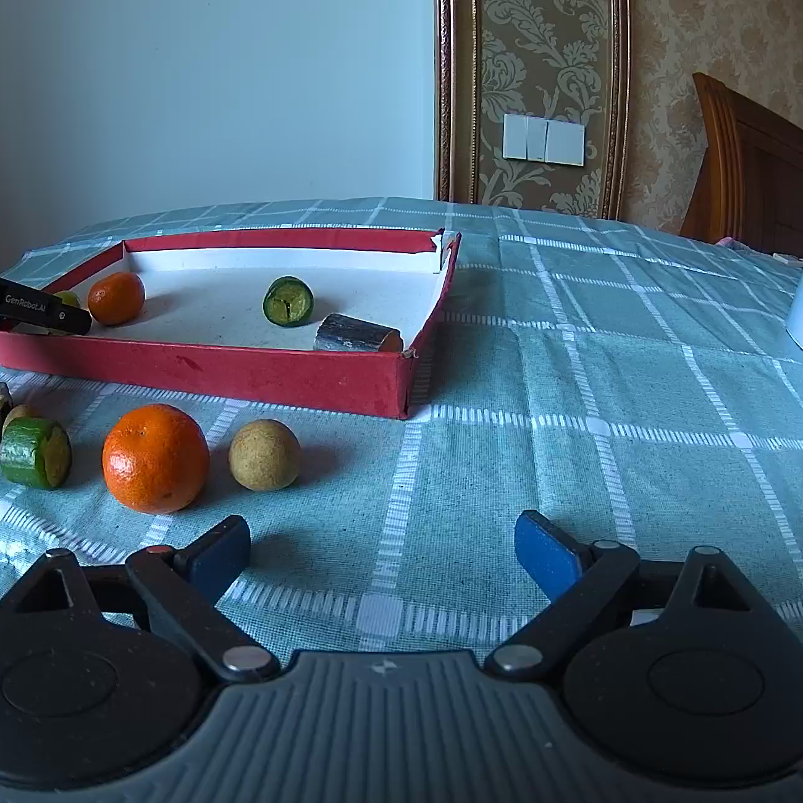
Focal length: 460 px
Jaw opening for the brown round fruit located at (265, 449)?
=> 3 cm
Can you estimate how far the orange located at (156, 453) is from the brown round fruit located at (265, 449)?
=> 4 cm
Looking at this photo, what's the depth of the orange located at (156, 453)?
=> 15 cm
